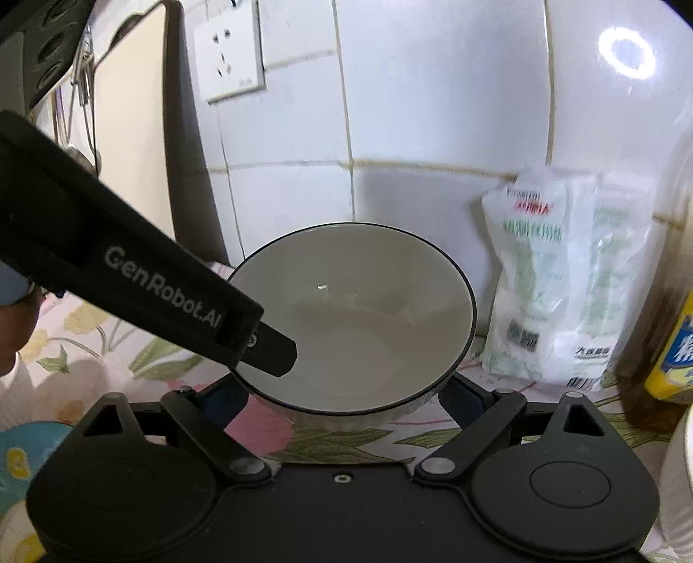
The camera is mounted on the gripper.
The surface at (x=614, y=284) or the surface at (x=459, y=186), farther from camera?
surface at (x=459, y=186)

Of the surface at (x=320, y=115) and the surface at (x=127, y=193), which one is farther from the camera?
surface at (x=127, y=193)

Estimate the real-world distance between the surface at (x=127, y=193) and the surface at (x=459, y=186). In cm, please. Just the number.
41.7

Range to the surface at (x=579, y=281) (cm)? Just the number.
15.7

